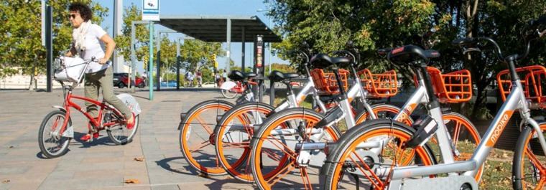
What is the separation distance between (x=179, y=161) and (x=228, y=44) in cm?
1647

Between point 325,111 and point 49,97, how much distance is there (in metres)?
16.4

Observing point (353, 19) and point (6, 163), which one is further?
point (353, 19)

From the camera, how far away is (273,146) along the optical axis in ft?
12.7

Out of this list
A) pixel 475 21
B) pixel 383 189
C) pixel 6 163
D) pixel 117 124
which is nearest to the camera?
pixel 383 189

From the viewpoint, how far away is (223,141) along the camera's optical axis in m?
4.45

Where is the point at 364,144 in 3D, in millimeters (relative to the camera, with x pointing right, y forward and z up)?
(534, 3105, -289)

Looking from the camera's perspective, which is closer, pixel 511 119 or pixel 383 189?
pixel 383 189

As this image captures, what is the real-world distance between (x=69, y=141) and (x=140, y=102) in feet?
35.2

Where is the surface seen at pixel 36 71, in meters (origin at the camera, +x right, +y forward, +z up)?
(-13.80, 31.16, 1.39)

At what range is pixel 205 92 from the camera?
24.3 metres

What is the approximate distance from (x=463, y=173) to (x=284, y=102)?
1894 millimetres

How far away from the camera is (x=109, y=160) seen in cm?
567

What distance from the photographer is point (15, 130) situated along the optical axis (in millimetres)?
8422

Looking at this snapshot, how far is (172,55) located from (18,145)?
4902 cm

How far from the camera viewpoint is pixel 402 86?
17891 millimetres

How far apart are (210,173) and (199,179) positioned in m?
0.12

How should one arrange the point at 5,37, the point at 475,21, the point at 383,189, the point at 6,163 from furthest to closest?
the point at 5,37
the point at 475,21
the point at 6,163
the point at 383,189

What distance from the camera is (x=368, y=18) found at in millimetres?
17766

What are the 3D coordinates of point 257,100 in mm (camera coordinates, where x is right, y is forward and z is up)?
(-158, 5465, -59)

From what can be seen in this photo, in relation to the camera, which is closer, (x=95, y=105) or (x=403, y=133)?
(x=403, y=133)

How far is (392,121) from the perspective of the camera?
9.91ft

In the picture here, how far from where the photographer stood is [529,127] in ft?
11.4
